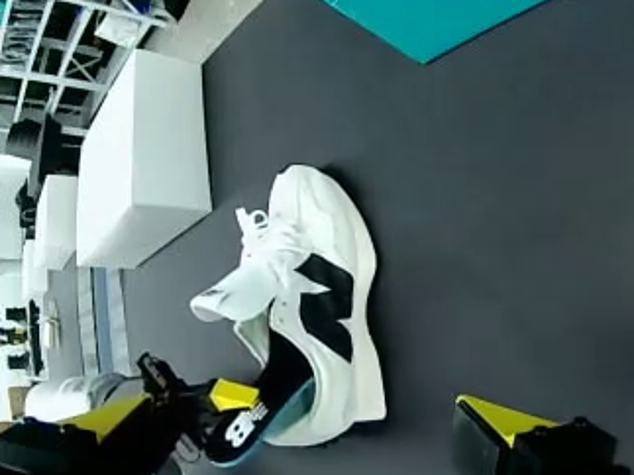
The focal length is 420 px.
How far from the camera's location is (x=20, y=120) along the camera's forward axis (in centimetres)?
372.8

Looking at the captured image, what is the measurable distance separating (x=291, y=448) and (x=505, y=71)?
49.5 centimetres

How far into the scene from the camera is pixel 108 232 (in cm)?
63.5

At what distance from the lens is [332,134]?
0.469 m

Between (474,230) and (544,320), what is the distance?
99 millimetres

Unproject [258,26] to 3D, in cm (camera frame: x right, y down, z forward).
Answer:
(-9.3, -34.3, 60.3)

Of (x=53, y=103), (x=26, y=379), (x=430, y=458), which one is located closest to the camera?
(x=430, y=458)

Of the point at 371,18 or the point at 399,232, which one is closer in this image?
the point at 371,18

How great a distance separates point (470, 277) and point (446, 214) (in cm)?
6.1

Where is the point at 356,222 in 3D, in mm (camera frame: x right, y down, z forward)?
(40, -15, 415)

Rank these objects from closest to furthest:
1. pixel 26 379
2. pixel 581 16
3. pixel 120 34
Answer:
pixel 581 16 → pixel 120 34 → pixel 26 379

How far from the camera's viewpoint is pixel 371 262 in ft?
1.330

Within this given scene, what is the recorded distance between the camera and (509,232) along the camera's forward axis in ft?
1.038

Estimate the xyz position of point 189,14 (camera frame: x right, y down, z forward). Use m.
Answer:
(-0.961, -1.717, 2.722)

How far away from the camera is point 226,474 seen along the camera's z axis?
59.0cm

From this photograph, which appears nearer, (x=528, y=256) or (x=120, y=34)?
(x=528, y=256)

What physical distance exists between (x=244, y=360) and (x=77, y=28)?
12.152ft

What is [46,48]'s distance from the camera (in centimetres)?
331.1

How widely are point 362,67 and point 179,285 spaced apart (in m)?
0.498

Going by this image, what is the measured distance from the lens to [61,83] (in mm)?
3430

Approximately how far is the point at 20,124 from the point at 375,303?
4.785 meters

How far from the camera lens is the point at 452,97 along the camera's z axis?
0.361 meters
